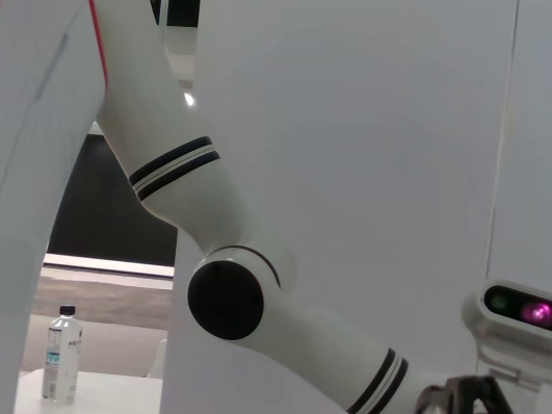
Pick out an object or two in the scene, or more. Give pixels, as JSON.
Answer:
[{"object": "water bottle", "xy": [61, 356]}]

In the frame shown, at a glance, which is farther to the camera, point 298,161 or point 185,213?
point 298,161

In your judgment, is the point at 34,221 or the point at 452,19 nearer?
the point at 34,221

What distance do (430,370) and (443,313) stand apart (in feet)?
0.215

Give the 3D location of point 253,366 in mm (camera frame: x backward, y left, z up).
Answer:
(-716, 26, -183)

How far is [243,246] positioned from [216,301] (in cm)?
5.1

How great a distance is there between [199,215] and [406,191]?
31.6 centimetres

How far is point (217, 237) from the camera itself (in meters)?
0.467

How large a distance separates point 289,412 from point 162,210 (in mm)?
360

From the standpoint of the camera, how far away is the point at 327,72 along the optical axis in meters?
0.713

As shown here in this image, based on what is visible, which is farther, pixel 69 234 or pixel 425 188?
pixel 69 234

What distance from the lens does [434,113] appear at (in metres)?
0.699

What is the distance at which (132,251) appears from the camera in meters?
3.813

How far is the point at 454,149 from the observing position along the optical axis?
0.696m

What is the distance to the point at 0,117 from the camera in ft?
0.878

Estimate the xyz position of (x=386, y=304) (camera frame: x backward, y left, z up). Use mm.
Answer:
(-704, -123, -109)

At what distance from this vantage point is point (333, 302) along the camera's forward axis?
0.709m

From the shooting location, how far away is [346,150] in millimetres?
709
